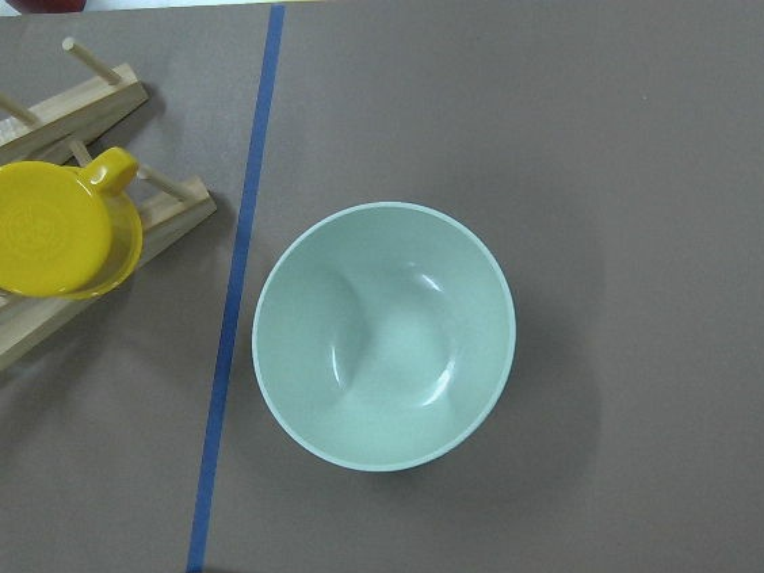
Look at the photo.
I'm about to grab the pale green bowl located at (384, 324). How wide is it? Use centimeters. 13.4 cm
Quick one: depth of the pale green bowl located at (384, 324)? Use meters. 0.365 m
